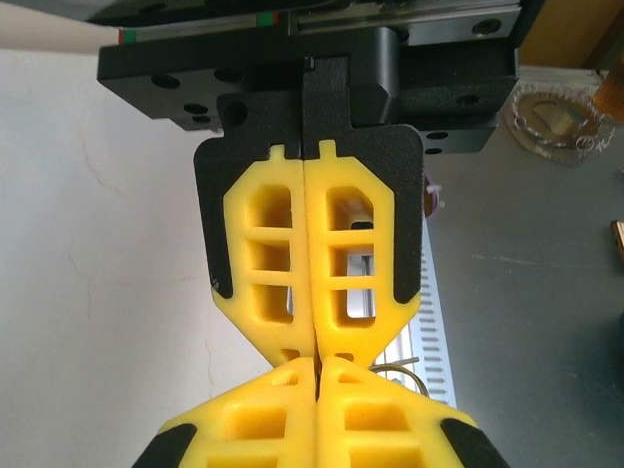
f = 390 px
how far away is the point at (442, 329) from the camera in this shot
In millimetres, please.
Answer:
Approximately 438 millimetres.
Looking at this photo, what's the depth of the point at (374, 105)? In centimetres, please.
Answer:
Approximately 8.2 centimetres.
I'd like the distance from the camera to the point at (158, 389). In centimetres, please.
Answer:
Approximately 38.5 centimetres.
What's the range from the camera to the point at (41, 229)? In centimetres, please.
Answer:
Approximately 48.1 centimetres.
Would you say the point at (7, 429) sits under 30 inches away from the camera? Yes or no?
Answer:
Yes.
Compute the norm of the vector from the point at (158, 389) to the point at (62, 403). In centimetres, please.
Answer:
Approximately 8.9 centimetres.
